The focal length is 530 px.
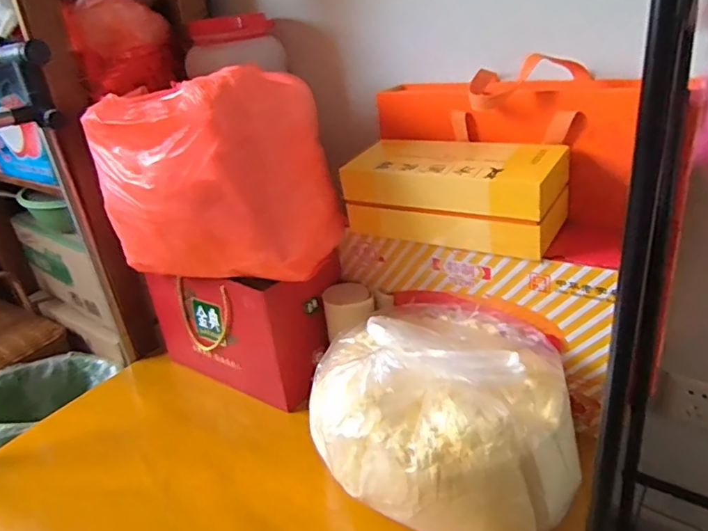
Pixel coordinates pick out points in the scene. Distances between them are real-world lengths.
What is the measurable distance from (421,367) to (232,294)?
1.068 ft

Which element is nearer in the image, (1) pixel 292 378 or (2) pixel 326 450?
(2) pixel 326 450

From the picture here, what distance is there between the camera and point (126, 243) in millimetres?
817

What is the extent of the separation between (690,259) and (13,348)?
51.69 inches

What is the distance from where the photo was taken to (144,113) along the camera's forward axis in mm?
656

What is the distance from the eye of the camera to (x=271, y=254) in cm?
67.8

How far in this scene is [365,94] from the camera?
3.117 feet

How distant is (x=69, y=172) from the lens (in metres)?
0.857

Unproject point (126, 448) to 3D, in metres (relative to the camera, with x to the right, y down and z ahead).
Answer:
(-0.344, 0.277, 0.807)

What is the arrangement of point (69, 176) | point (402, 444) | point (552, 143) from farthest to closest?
point (69, 176) > point (552, 143) > point (402, 444)

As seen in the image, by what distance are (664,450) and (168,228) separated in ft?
2.765

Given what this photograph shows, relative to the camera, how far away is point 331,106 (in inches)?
38.20

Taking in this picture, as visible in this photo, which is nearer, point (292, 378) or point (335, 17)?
point (292, 378)

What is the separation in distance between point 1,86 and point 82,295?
44.8 cm

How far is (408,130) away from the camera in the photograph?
31.25 inches

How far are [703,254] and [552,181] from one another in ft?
0.904

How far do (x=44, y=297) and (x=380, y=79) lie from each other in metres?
1.013

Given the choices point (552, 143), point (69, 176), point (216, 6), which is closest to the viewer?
point (552, 143)

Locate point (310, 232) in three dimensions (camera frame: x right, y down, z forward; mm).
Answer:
(-58, -44, 716)

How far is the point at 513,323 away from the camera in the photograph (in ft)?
2.315

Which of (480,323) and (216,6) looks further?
(216,6)

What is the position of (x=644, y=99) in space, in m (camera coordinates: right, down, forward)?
(0.189, -0.108, 0.344)

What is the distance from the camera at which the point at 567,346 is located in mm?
679
